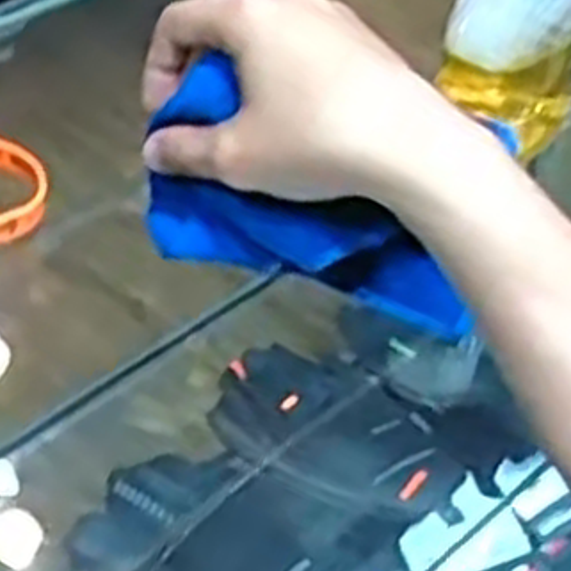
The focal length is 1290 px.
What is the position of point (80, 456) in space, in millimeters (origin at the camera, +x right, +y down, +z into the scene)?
(-301, 251, 1916)

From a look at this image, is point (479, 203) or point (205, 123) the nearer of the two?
point (479, 203)

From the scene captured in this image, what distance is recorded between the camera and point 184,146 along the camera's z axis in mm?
517

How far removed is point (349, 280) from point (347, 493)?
46.6 cm

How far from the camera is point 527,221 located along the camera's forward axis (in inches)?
18.66

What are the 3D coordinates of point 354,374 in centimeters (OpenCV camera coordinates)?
(5.7, 7.2, 105.8)

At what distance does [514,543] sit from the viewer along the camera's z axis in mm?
998

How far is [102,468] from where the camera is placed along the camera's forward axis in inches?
75.06

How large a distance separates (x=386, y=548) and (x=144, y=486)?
189mm

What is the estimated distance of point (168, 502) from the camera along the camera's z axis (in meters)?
0.987

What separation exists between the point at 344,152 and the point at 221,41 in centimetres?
8.0

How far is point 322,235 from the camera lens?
1.691 feet

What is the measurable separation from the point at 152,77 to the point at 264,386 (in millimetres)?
510

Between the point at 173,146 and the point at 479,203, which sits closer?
the point at 479,203

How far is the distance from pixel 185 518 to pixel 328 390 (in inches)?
5.87

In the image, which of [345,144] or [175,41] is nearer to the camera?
[345,144]

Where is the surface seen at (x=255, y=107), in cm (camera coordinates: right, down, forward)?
(-1.1, -6.7, 48.2)

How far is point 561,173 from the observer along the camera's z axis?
1.328 meters

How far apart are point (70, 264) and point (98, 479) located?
2.350 ft

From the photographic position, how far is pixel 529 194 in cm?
47.8

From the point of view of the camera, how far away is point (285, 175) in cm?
48.4
